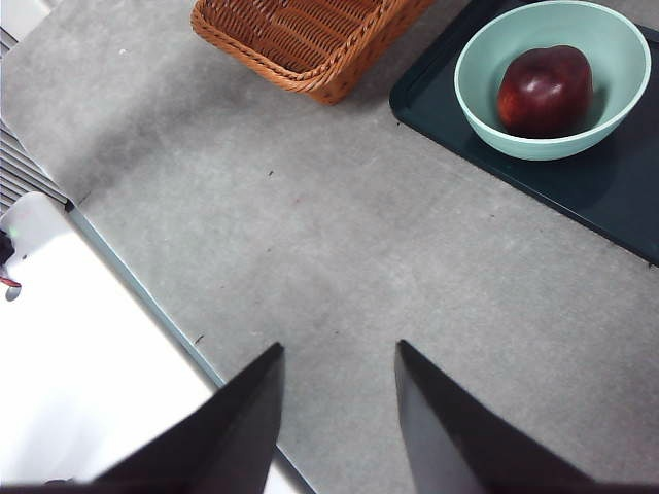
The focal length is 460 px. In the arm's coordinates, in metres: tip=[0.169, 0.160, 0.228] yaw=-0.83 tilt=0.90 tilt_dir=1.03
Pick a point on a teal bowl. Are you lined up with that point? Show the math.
Teal bowl: pixel (612, 43)
Spot straight below the gripper: (445, 435)
Gap right in the picture ≈ 0.144 m
Gap up in the picture ≈ 0.246 m
Picture right, in the arm's axes = (cos(yaw), sin(yaw)) = (cos(-0.83), sin(-0.83)) = (0.675, -0.738)
Picture up, in the arm's axes = (-sin(yaw), cos(yaw)) = (0.738, 0.675)
Move = gap right * picture right + gap up * picture up = 0.144 * (0.675, -0.738) + 0.246 * (0.738, 0.675) = (0.279, 0.060) m
New position = tip + move = (0.169, 0.160) + (0.279, 0.060) = (0.448, 0.220) m
Distance to move = sqrt(0.279^2 + 0.060^2) = 0.285 m
Lined up (within 0.02 m)? 0.285 >= 0.02, so no
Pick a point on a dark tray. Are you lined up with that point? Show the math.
Dark tray: pixel (604, 187)
Spot straight below the gripper: (445, 435)
Gap right in the picture ≈ 0.125 m
Gap up in the picture ≈ 0.158 m
Picture right, in the arm's axes = (cos(yaw), sin(yaw)) = (cos(-0.83), sin(-0.83)) = (0.675, -0.738)
Picture up, in the arm's axes = (-sin(yaw), cos(yaw)) = (0.738, 0.675)
Move = gap right * picture right + gap up * picture up = 0.125 * (0.675, -0.738) + 0.158 * (0.738, 0.675) = (0.201, 0.014) m
New position = tip + move = (0.169, 0.160) + (0.201, 0.014) = (0.370, 0.174) m
Distance to move = sqrt(0.201^2 + 0.014^2) = 0.201 m
Lined up (within 0.02 m)? 0.201 >= 0.02, so no
